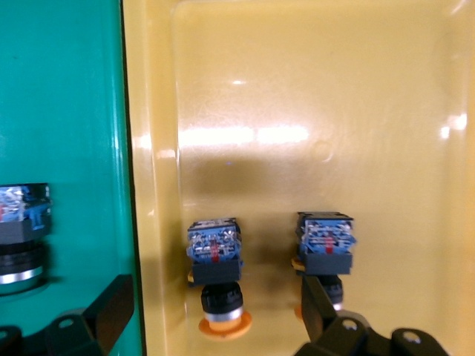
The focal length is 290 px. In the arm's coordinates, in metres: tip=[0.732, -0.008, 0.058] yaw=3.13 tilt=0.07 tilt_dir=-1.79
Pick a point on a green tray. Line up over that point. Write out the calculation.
Green tray: at (66, 111)
Spot straight below the gripper: (222, 266)
Offset right in the image: about -0.114 m
Offset up in the image: about 0.109 m
Image right, in the arm's axes = (cos(yaw), sin(yaw)) = (cos(3.13), sin(3.13)) = (-1.000, 0.012)
Image up, in the arm's axes = (-sin(yaw), cos(yaw)) = (-0.012, -1.000)
Move = offset right * image right + offset up * image up = -0.114 * (-1.000, 0.012) + 0.109 * (-0.012, -1.000) = (0.113, -0.110) m
New position = tip + move = (0.732, -0.008) + (0.113, -0.110) = (0.845, -0.118) m
Length of the move = sqrt(0.113^2 + (-0.110)^2) = 0.158 m
Lined up to begin with (within 0.02 m)? 0.158 >= 0.02, so no
